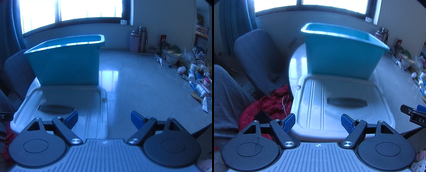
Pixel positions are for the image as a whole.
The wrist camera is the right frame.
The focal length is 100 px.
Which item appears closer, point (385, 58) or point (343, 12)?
point (385, 58)

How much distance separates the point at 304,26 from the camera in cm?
31.2

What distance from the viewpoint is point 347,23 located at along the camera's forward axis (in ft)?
2.24

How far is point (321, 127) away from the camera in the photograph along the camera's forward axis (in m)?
0.23

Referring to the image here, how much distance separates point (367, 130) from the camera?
8.6cm

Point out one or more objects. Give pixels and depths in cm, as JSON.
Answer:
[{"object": "grey lid", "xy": [333, 100], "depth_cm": 28.9}, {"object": "red jacket", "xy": [269, 104], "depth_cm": 54.1}, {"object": "grey chair", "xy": [256, 57], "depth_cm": 58.3}, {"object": "teal bin", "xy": [341, 53], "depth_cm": 29.1}, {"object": "table", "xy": [397, 82], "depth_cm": 43.0}]

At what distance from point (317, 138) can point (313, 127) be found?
0.03 m

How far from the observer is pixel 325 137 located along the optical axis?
0.675 feet

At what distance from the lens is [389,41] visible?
72.4 cm

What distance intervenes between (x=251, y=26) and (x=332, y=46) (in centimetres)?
82.6

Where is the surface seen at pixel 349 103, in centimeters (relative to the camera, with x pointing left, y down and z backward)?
(-8.9, 3.5, -28.5)

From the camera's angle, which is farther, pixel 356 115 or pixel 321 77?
pixel 321 77

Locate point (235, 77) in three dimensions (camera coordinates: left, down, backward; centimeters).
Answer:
(90.1, -15.5, -78.1)

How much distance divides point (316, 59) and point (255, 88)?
51.2cm

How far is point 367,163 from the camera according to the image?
0.04 m

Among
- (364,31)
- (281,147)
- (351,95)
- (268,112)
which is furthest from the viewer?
(364,31)

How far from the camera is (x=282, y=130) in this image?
77 mm

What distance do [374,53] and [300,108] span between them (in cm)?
29.4
